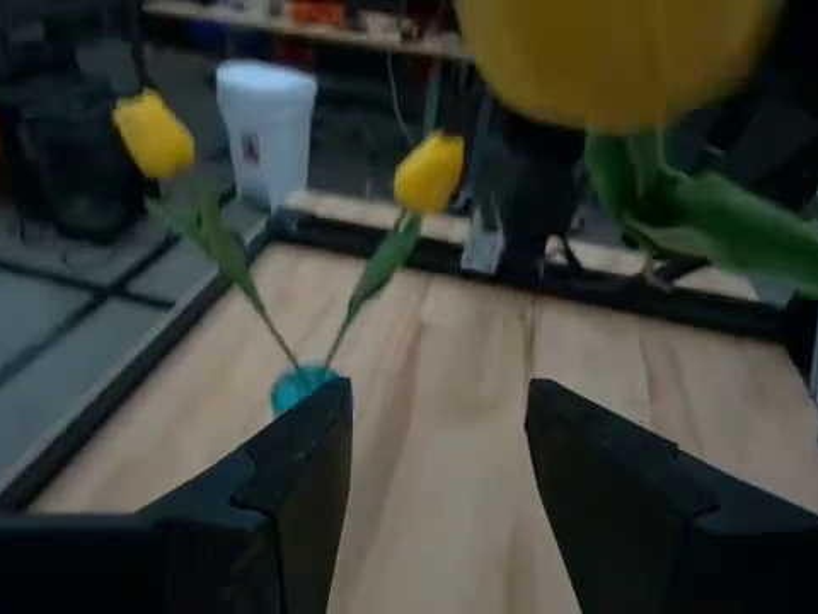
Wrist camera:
Set the gripper width for the yellow tulip at 430,169: how wide is it?
Answer:
1.3 inches
what depth is the yellow tulip at 430,169 at
Answer:
11.8 inches
